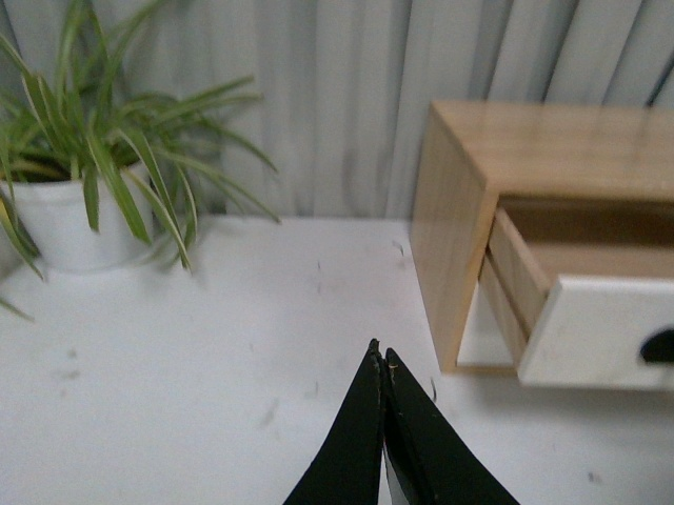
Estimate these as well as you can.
- the spot at [223, 312] range from camera: 496 millimetres
- range to the potted plant @ [88, 201]: 379 millimetres
- measured depth of the spot at [569, 59]: 531 millimetres
- the spot at [167, 247] distance to camera: 601 millimetres
- the spot at [471, 398] camera depth: 400 millimetres
- nearer item, the spot at [47, 483] vs the spot at [264, 51]: the spot at [47, 483]
- Euclidean the potted plant @ [88, 201]–the spot at [47, 483]: 233 millimetres
